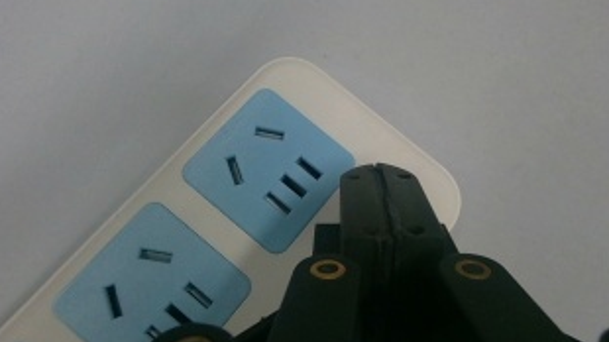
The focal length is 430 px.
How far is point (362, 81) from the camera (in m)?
0.157
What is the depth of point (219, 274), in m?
0.105
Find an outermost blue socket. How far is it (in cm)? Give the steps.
Location: (268, 171)
Endpoints: (221, 128), (317, 209)
Apparent size = √((317 − 221)² + (209 − 128)²) = 126 px
Physical size ≈ 3.4 cm
Distance from the camera = focal length × physical size / apparent size = 430 × 3.4 / 126 = 11.6 cm
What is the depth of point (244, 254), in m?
0.108
